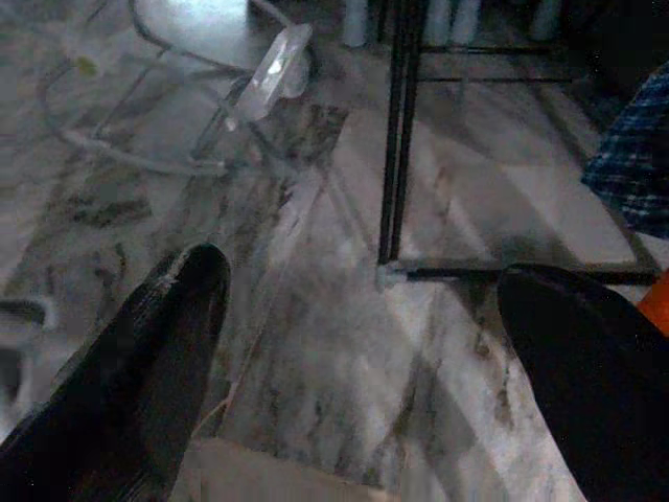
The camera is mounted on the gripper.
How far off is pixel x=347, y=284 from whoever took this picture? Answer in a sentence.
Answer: Along the camera's viewing axis, pixel x=347, y=284 is 780 mm out.
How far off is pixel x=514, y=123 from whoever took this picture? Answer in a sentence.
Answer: Along the camera's viewing axis, pixel x=514, y=123 is 1004 mm out.
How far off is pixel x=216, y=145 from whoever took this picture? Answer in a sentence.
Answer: Along the camera's viewing axis, pixel x=216, y=145 is 962 mm out.
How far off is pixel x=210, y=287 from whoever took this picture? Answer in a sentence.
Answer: Along the camera's viewing axis, pixel x=210, y=287 is 81 mm out.
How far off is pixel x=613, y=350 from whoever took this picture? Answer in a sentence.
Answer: Along the camera's viewing axis, pixel x=613, y=350 is 65 mm out.
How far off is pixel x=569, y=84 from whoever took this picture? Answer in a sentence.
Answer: Along the camera's viewing axis, pixel x=569, y=84 is 1081 mm out.
